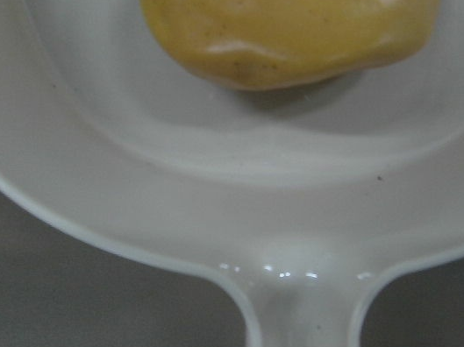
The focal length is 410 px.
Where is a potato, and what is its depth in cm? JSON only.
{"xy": [289, 21], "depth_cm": 11.9}
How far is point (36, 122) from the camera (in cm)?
14.5
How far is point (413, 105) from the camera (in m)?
0.169
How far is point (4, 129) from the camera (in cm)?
13.4
